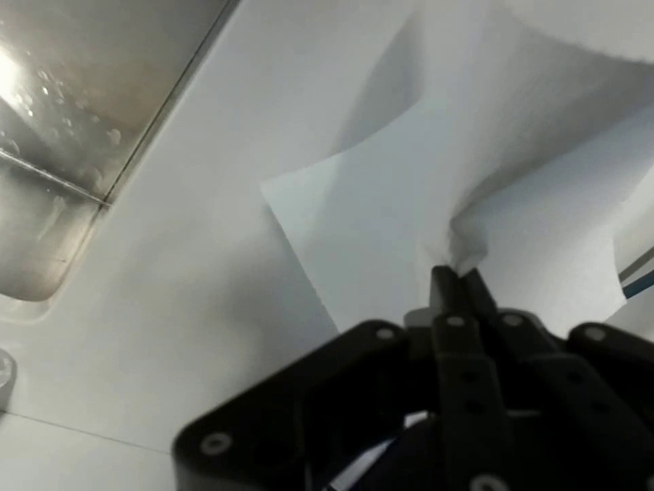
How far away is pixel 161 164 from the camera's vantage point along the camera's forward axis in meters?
0.292

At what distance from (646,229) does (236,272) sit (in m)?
0.288

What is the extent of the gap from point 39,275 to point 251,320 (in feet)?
0.469

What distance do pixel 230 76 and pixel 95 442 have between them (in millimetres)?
340

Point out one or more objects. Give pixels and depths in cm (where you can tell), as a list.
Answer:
- tabletop [127,368]: 39.0 cm
- paper towel [366,224]

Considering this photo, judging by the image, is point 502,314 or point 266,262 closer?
point 502,314

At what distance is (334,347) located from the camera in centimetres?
11.5

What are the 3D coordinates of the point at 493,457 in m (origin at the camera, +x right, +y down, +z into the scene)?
(0.025, 0.031, 0.072)

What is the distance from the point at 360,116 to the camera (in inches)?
11.01

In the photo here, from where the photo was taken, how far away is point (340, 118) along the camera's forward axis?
0.280m

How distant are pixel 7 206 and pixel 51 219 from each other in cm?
2.5

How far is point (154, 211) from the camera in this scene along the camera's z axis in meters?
0.311

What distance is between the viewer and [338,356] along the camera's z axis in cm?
11.0

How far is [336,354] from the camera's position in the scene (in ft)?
0.364

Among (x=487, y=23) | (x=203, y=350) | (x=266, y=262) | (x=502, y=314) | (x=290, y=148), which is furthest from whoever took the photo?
(x=203, y=350)

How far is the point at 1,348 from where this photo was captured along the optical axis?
0.367m

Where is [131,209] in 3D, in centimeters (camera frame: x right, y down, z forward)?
(-11.7, -2.2, 30.8)

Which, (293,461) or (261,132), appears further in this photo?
(261,132)
